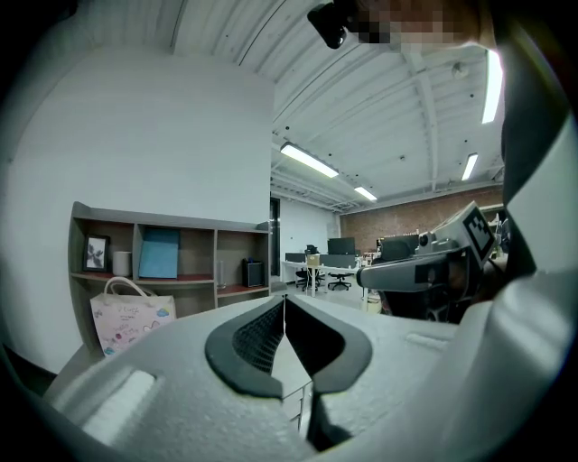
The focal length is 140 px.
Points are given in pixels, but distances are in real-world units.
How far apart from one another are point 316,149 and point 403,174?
96.01 inches

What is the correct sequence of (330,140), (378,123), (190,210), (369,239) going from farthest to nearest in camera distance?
(369,239) > (330,140) > (378,123) > (190,210)

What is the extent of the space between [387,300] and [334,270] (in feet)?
8.449

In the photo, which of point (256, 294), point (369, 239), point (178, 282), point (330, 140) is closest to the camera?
point (178, 282)

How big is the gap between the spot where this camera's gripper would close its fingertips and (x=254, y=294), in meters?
0.725

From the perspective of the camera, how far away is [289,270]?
4054mm

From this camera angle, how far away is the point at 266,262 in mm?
679

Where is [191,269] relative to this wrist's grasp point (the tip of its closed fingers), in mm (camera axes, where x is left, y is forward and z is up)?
(456, 454, -144)

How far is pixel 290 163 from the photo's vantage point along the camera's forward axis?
2669mm

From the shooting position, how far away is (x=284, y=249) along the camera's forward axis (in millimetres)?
4066

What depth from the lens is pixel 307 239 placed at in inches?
181.66

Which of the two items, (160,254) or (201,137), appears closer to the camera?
(160,254)

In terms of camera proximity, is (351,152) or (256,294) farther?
(351,152)

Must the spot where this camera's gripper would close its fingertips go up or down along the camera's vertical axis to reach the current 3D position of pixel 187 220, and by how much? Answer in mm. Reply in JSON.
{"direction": "up", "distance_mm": 89}

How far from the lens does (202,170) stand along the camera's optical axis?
622 millimetres

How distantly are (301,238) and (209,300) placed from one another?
13.092 feet

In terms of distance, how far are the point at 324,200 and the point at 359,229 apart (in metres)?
1.787

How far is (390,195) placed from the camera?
3.994 metres

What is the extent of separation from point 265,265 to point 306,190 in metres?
3.689

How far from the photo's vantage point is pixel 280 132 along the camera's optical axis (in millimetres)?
1864

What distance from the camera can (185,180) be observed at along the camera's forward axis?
567mm

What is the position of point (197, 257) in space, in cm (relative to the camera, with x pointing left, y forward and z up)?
(42.7, 58.6, -14.3)

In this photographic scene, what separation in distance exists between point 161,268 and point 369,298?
2.679m

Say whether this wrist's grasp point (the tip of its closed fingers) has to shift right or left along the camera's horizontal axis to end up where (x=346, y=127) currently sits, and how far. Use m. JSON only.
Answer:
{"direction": "right", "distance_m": 0.905}

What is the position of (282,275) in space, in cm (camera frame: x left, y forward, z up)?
(10.2, 392.4, -141.8)

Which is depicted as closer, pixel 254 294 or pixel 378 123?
pixel 254 294

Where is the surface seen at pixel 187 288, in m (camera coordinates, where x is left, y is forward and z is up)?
(0.461, 0.529, -0.283)
